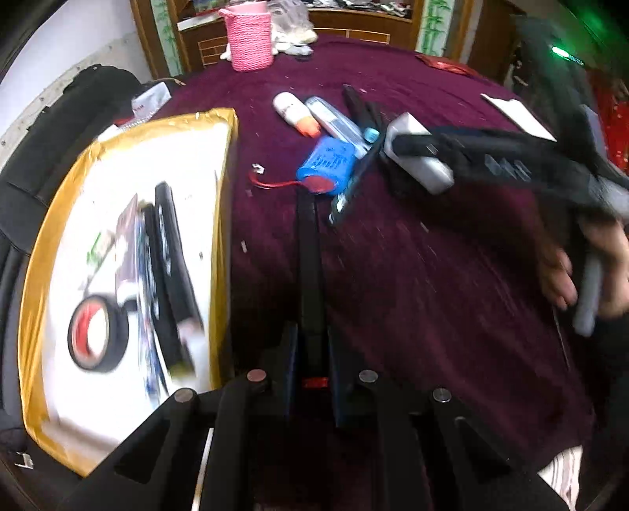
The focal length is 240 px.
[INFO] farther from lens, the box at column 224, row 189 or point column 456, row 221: point column 456, row 221
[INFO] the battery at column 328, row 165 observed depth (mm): 168
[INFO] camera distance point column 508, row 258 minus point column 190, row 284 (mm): 23
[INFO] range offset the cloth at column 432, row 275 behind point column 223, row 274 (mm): 31
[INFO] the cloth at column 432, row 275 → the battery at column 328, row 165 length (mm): 109
